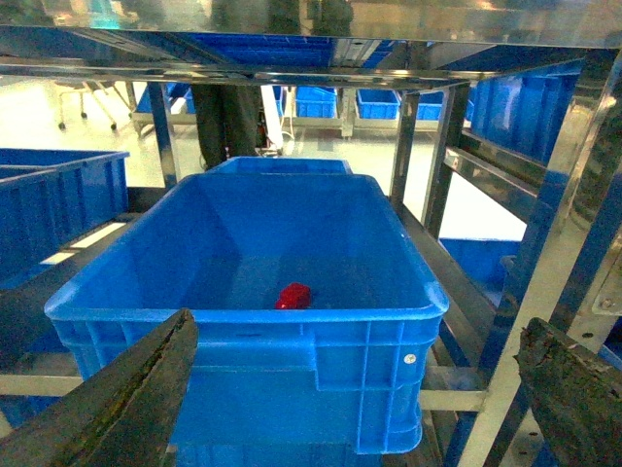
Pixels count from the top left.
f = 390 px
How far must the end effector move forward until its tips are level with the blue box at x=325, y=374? around 15 cm
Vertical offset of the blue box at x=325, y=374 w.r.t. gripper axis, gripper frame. down by 18 cm
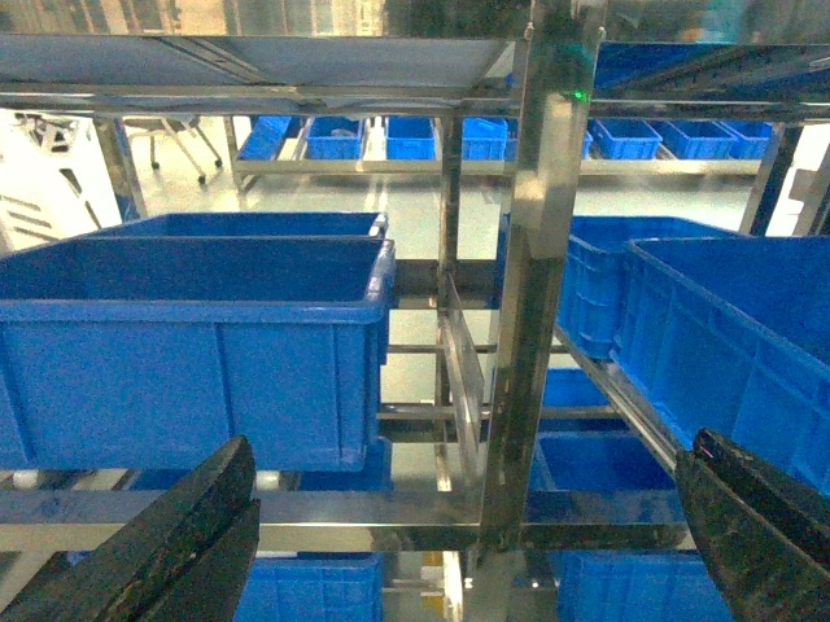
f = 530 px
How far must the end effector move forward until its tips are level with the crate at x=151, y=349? around 30 cm
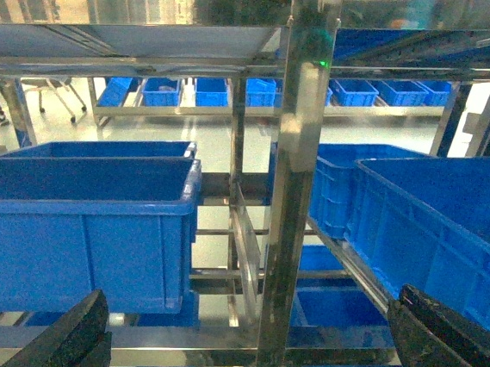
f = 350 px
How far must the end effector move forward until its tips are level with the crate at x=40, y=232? around 30 cm
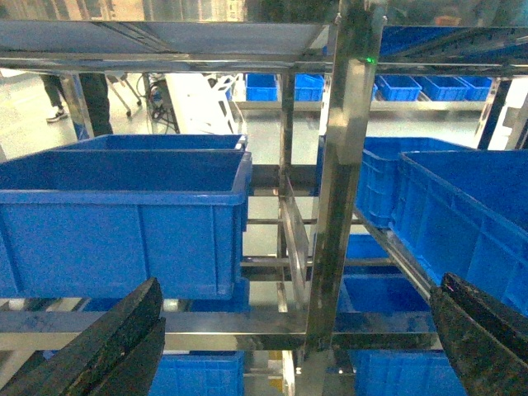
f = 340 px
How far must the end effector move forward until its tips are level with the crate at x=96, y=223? around 30 cm
